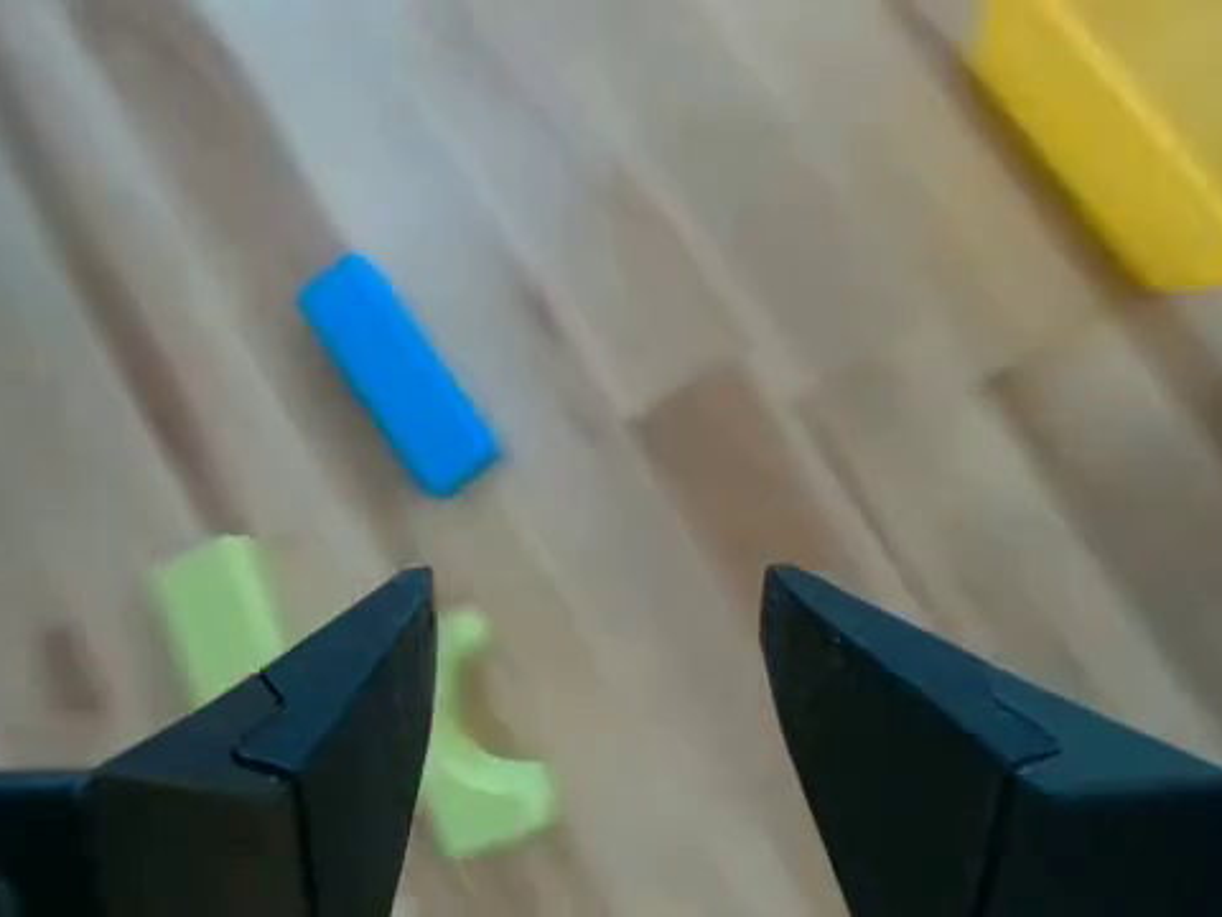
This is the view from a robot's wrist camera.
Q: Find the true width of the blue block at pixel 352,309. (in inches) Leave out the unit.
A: 1.1
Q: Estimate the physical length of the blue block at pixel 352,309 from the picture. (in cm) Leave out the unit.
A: 7.6
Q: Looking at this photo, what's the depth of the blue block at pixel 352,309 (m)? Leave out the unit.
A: 0.246
